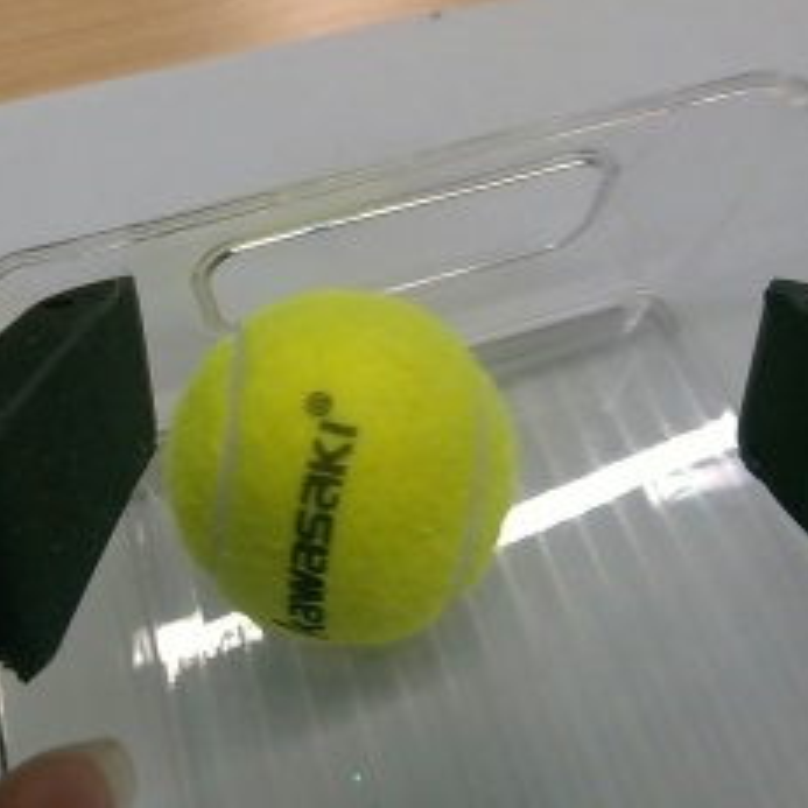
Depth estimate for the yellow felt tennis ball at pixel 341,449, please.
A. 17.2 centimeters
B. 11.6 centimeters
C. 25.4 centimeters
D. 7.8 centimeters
B

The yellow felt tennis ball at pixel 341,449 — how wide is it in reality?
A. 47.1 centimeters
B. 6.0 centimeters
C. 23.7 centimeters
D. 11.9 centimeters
B

